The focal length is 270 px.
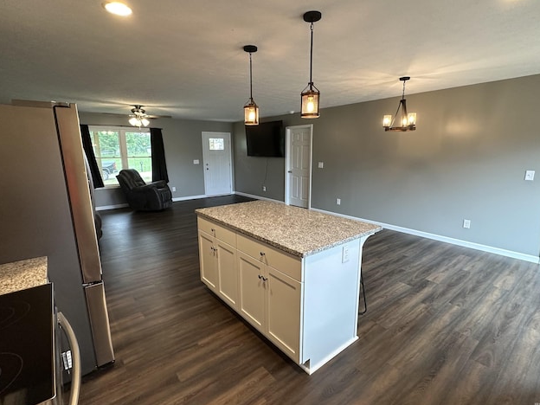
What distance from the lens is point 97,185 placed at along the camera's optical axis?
20.9 ft

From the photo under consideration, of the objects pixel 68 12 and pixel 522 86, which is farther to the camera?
pixel 522 86

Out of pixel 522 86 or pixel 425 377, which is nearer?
pixel 425 377

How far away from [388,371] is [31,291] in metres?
2.07

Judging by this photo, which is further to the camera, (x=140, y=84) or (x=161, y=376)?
(x=140, y=84)

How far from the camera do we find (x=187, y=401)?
159 centimetres

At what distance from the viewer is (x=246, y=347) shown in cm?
203

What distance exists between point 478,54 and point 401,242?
2643mm

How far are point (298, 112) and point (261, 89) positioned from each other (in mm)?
2449

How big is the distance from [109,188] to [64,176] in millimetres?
5762

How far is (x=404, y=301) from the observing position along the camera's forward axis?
2.60m

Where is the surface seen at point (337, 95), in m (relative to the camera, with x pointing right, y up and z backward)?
(1.09, 1.73, -4.29)

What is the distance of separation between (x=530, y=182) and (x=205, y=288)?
4.18 m

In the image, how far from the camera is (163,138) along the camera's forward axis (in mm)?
7141

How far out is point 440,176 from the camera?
4077mm

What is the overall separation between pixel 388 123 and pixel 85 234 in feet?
12.4

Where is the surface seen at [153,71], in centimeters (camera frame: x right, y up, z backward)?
(-129, 146, -295)

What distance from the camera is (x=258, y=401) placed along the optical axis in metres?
1.59

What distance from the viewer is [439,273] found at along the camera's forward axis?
3.18 m

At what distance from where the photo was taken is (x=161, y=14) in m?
1.74

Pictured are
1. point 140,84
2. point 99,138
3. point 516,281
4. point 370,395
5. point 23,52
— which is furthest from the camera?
point 99,138

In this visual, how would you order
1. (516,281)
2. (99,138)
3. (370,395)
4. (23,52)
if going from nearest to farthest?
(370,395) < (23,52) < (516,281) < (99,138)

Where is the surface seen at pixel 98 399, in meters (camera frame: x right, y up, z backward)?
(-1.03, -1.18, -1.60)
